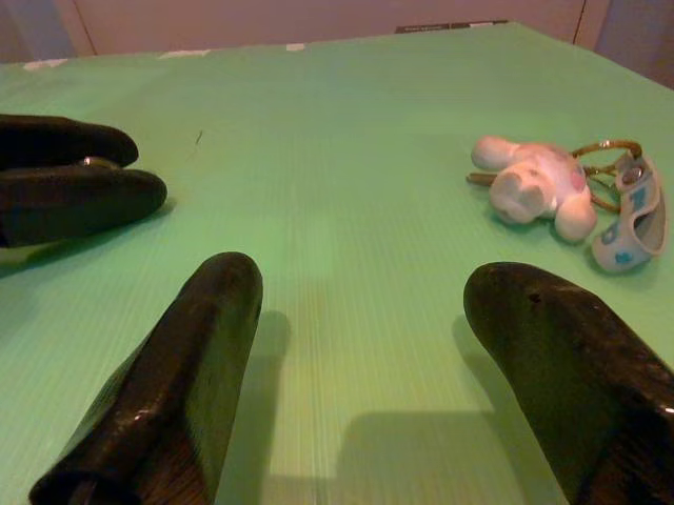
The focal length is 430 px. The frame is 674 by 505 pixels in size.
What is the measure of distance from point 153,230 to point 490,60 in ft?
1.023

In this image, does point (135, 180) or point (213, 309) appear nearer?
point (213, 309)

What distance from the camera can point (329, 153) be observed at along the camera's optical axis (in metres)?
0.218

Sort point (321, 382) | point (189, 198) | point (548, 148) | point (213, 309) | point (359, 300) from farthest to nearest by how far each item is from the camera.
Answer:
1. point (189, 198)
2. point (548, 148)
3. point (359, 300)
4. point (321, 382)
5. point (213, 309)

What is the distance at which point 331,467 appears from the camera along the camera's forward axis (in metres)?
0.092

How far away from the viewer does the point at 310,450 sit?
0.312 feet

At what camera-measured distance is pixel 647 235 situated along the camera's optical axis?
0.136m

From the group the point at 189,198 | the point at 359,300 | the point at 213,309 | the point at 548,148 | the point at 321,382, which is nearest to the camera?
the point at 213,309

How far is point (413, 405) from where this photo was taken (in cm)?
10.3

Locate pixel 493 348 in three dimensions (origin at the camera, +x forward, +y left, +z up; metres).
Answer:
(0.096, -0.037, -0.023)

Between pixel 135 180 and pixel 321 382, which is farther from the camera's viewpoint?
pixel 135 180

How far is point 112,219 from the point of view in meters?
0.166

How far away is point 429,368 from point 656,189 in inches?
4.10

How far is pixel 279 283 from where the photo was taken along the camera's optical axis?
0.462ft

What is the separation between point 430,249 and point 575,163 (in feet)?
0.204

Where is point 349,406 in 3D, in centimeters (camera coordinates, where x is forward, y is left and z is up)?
(10.3, -0.5, -3.9)

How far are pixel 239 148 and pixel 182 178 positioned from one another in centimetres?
3.8

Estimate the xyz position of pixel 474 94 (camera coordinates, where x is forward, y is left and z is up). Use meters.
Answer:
(0.280, -0.095, 0.101)

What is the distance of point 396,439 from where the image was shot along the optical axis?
9.6 centimetres

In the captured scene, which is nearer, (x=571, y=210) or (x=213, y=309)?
(x=213, y=309)

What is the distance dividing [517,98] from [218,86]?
0.218 m

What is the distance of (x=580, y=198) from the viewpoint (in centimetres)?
14.6

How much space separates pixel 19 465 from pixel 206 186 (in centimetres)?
12.9
